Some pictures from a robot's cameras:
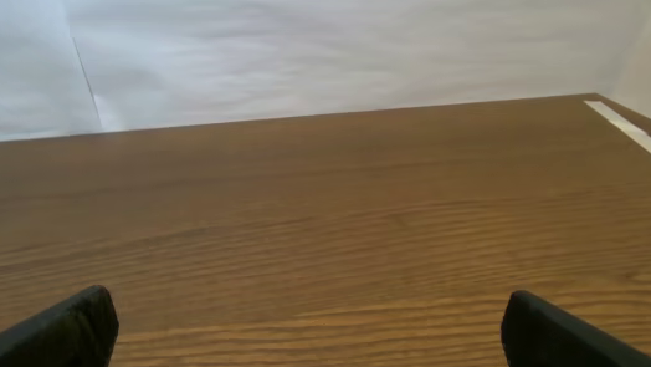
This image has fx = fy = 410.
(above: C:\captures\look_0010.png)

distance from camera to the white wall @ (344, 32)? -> 583 millimetres
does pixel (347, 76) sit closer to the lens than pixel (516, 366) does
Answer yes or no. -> No
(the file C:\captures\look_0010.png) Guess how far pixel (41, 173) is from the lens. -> 501 millimetres
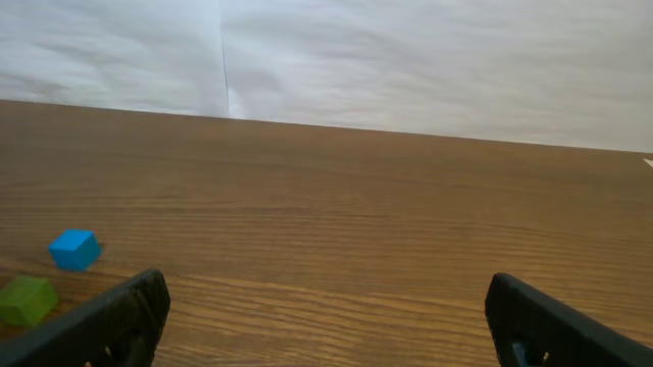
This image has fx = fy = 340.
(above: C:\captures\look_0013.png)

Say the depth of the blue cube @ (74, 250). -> 305 millimetres
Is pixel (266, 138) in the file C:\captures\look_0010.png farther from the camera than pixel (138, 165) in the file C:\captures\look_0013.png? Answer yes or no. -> Yes
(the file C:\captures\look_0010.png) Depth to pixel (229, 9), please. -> 544 millimetres
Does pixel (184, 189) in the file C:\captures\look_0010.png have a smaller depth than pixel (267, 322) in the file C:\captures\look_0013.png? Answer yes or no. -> No
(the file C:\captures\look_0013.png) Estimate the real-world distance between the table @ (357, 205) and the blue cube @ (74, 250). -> 299 millimetres
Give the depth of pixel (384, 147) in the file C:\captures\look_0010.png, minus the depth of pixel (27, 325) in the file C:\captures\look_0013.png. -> 284 millimetres
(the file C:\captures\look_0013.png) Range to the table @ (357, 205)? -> 426 millimetres
